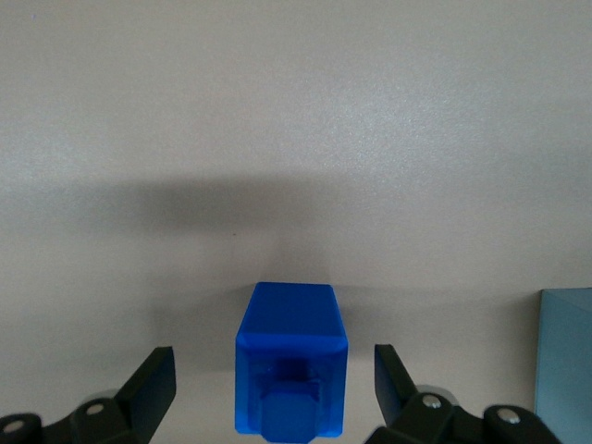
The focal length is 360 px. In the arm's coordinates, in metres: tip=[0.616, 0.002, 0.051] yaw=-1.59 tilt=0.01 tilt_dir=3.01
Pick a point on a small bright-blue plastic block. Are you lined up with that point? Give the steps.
Small bright-blue plastic block: pixel (290, 338)
Where the gripper would land: (277, 345)
Gap right in the picture ≈ 0.007 m
Gap up in the picture ≈ 0.006 m
Picture right, in the arm's axes = (cos(yaw), sin(yaw)) = (cos(-1.59), sin(-1.59)) = (-0.019, -1.000)
Picture up, in the arm's axes = (-sin(yaw), cos(yaw)) = (1.000, -0.019)
Move = gap right × picture right + gap up × picture up = 0.007 × (-0.019, -1.000) + 0.006 × (1.000, -0.019) = (0.006, -0.007) m
Target = tip + move = (0.616, 0.002) + (0.006, -0.007) = (0.622, -0.005) m
Length of the move = √(0.006² + (-0.007)²) = 0.009 m
Lined up (within 0.02 m)? 0.009 < 0.02, so yes
